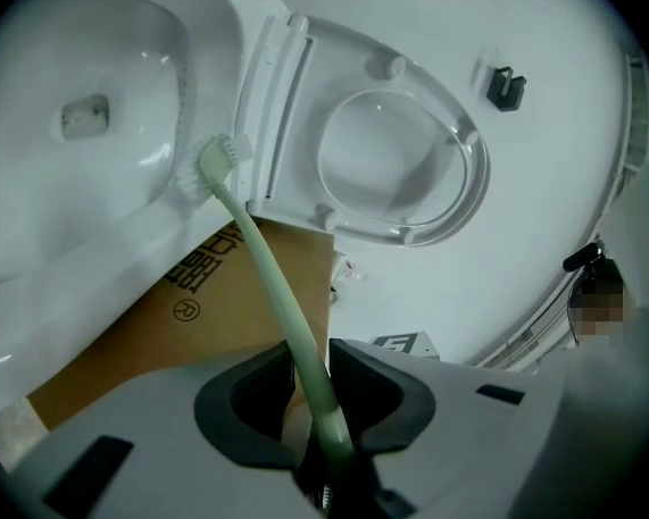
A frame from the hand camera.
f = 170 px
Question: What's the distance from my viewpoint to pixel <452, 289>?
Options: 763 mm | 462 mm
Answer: 763 mm

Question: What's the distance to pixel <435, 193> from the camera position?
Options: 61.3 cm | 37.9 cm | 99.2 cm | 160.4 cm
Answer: 37.9 cm

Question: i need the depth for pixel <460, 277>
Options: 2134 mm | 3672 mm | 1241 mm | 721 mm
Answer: 721 mm

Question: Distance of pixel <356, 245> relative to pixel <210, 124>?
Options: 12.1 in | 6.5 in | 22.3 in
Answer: 22.3 in

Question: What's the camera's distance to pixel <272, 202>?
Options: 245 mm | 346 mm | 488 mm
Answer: 346 mm

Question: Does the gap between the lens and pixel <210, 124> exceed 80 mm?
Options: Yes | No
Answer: Yes

